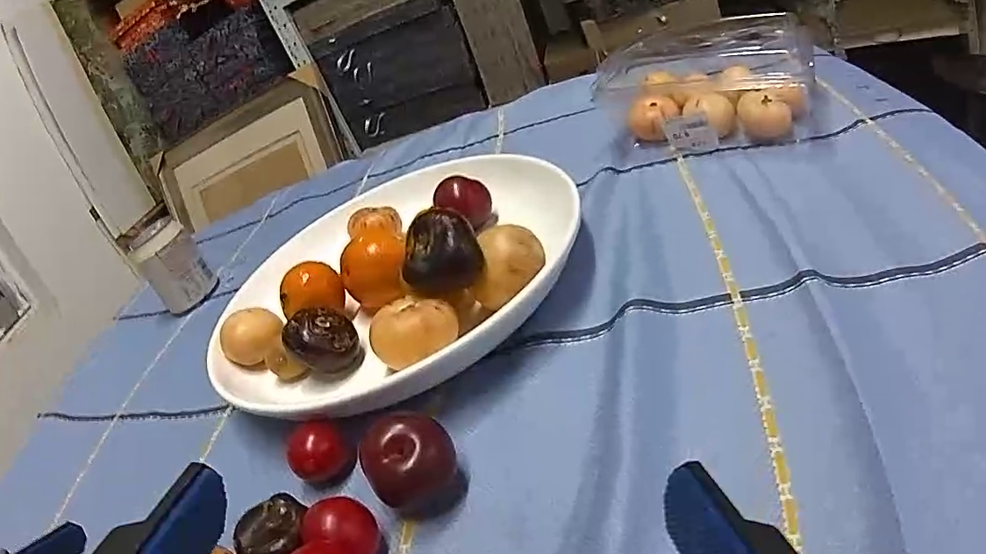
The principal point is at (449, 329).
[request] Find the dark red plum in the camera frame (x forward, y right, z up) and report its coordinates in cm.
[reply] (20.2, -1.3, -5.3)
